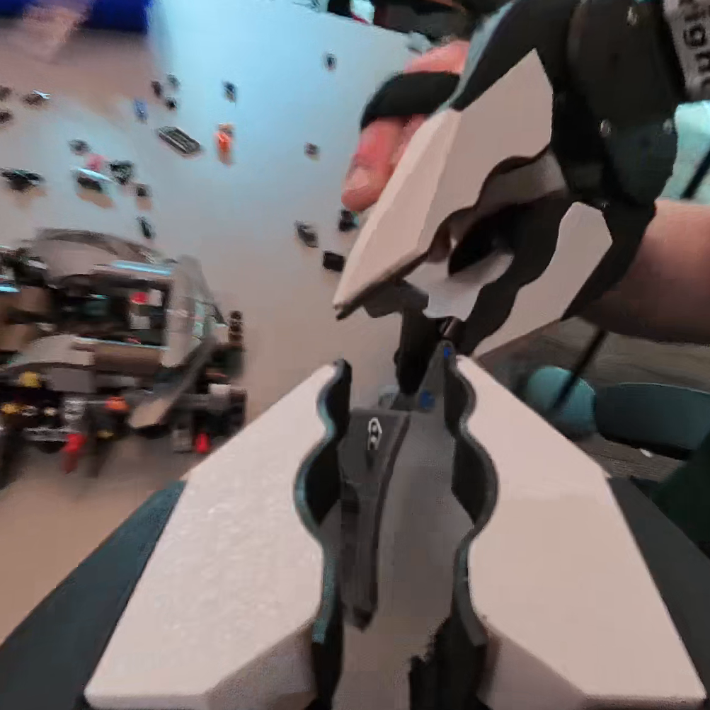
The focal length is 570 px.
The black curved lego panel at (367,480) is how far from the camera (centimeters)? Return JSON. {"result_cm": 15.1}
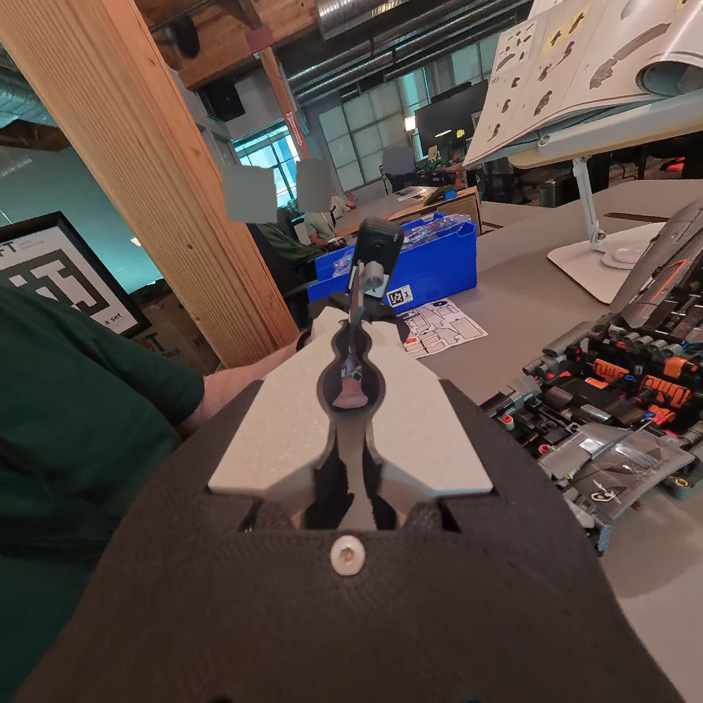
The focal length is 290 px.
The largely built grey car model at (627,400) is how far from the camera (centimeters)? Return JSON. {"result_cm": 20.2}
